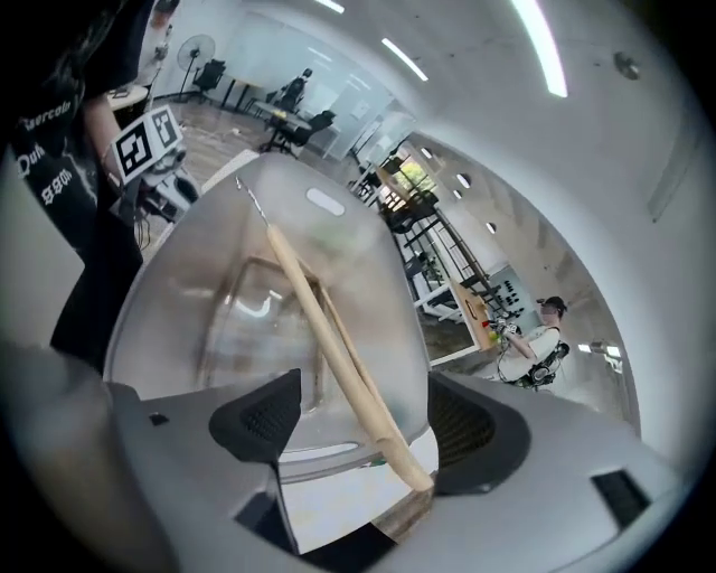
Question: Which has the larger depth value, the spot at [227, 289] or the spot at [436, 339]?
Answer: spot at [436, 339]

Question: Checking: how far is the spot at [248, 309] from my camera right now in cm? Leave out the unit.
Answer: 26.7

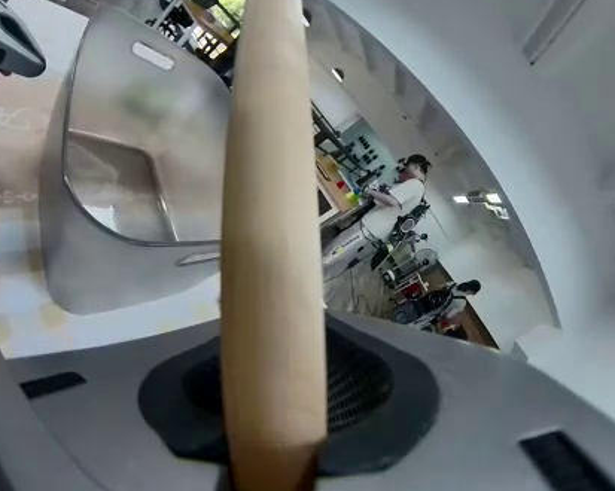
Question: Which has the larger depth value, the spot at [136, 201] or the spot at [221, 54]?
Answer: spot at [221, 54]

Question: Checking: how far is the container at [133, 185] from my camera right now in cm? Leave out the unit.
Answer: 31.1

